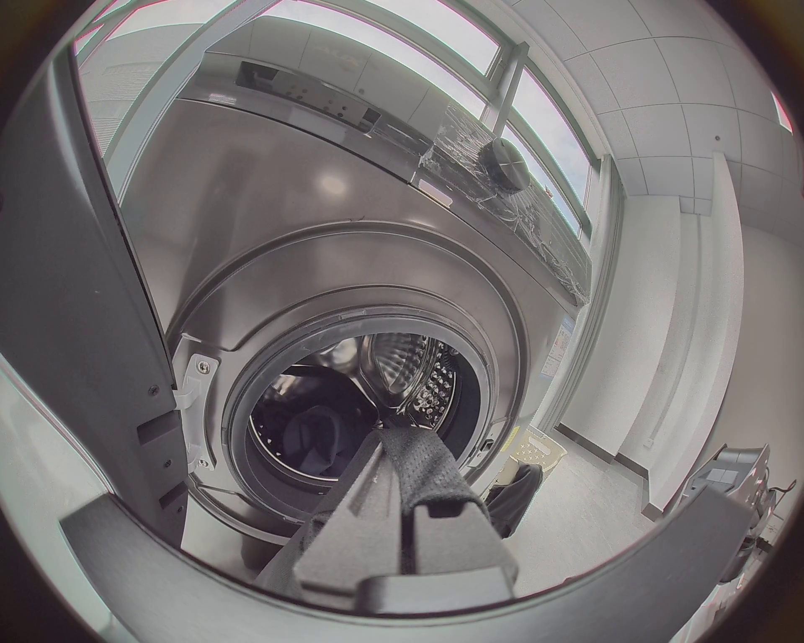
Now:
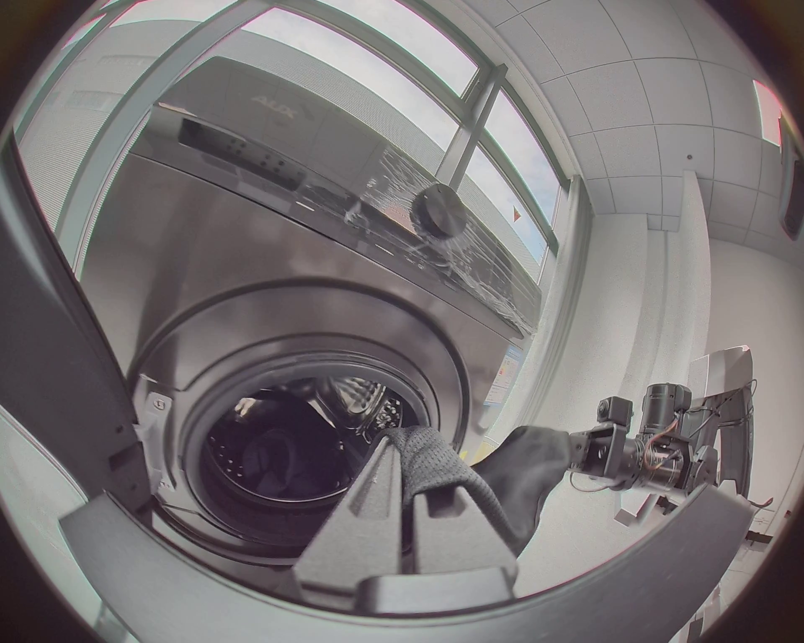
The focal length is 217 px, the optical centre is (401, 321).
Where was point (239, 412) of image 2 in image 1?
[278, 391]
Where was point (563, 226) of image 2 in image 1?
[596, 207]
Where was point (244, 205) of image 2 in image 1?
[312, 143]
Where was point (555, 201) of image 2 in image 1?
[586, 181]
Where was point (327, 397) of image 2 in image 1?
[370, 373]
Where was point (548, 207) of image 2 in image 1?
[579, 188]
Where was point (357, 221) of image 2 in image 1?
[430, 166]
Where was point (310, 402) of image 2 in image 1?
[353, 379]
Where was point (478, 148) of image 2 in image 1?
[506, 127]
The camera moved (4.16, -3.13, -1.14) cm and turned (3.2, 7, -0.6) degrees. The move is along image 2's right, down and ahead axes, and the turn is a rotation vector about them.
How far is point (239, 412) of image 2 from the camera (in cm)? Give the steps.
In image 1: (278, 391)
Lens distortion: too large to triangulate
Depth by eye: about 40.6 cm
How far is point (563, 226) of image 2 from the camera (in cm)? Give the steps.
In image 1: (596, 207)
Lens distortion: too large to triangulate
Depth by eye: about 179.0 cm
